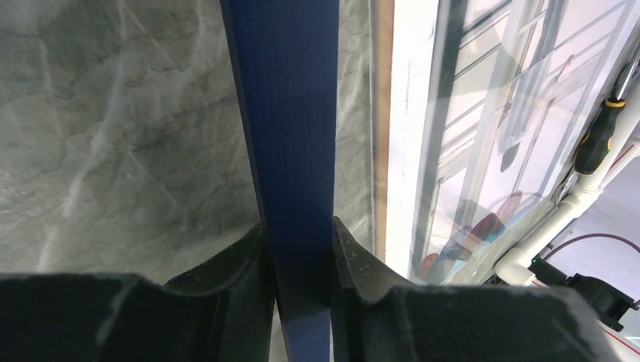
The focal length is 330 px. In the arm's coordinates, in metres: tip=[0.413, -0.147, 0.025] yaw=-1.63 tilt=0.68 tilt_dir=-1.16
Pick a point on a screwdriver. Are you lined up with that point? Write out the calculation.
Screwdriver: at (594, 146)
Where the gripper would land if it went straight down: (293, 208)
Offset right in the image ≈ 0.423 m
Offset up in the image ≈ -0.086 m (as if seen from straight overhead; perspective puts the point's pixel above the landing spot)
Image right, in the arm's axes = (cos(yaw), sin(yaw)) = (cos(-1.63), sin(-1.63)) = (-0.059, -0.998)
Image up, in the arm's axes = (-sin(yaw), cos(yaw)) = (0.998, -0.059)
Move = offset right × image right + offset up × image up = 0.423 × (-0.059, -0.998) + (-0.086) × (0.998, -0.059) = (-0.111, -0.417) m
Target = tip + move = (0.413, -0.147) + (-0.111, -0.417) = (0.302, -0.564) m
Length of the move = √((-0.111)² + (-0.417)²) = 0.432 m
Lined up (within 0.02 m)? 0.432 ≥ 0.02, so no
